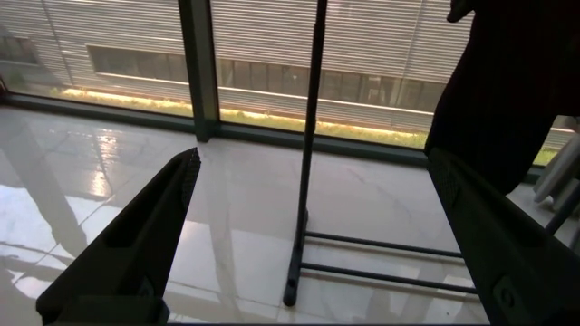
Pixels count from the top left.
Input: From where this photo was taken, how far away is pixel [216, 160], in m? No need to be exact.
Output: 1.23 m.
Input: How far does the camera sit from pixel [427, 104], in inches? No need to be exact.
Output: 52 in.
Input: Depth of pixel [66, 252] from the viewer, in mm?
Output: 826 mm.
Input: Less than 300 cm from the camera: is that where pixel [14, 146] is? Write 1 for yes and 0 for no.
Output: 1
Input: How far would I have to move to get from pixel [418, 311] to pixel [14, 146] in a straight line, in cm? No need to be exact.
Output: 157 cm.
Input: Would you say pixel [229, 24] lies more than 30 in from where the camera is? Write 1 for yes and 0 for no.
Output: 1
